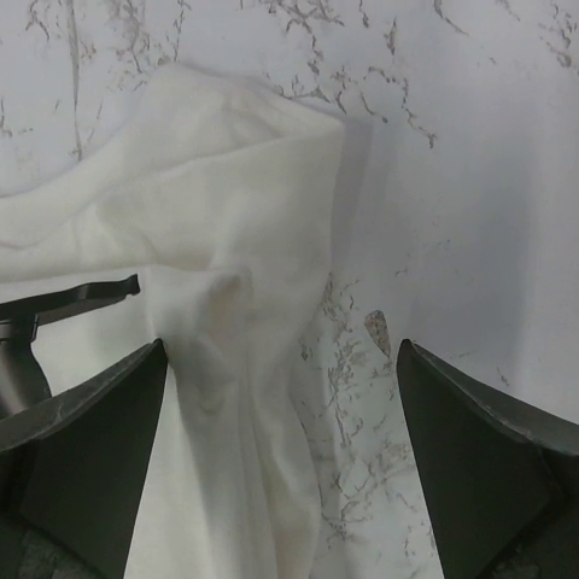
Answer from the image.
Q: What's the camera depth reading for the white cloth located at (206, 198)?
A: 6.0 in
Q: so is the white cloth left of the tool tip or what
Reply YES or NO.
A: YES
